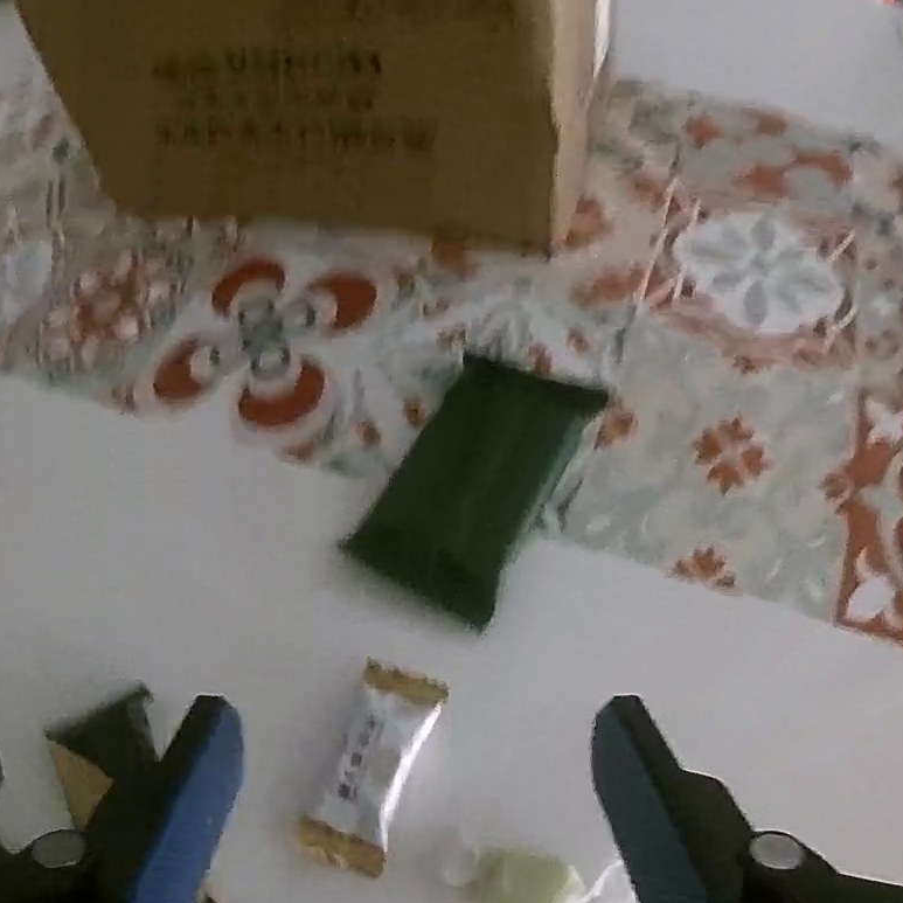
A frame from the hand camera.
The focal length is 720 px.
If the box drawn around the pale green candy at <530, 886> is expanded until it covers the black-and-gold packet at <104, 751> too, which vertical edge of the box stays where it was, the left or right one?
A: left
B: right
Answer:
B: right
If this photo were rotated a full 360 degrees, would the black-and-gold packet at <104, 751> end up to the right or left of the dark green packet at <478, 488>?
A: left
B: right
Answer:
A: left
Plotting raw top-origin pixel (x, y) centers on a standard y-up chart, which point sits nearer the chart's top, the pale green candy at <530, 886> or the dark green packet at <478, 488>?
A: the pale green candy
B: the dark green packet
Answer:
A: the pale green candy
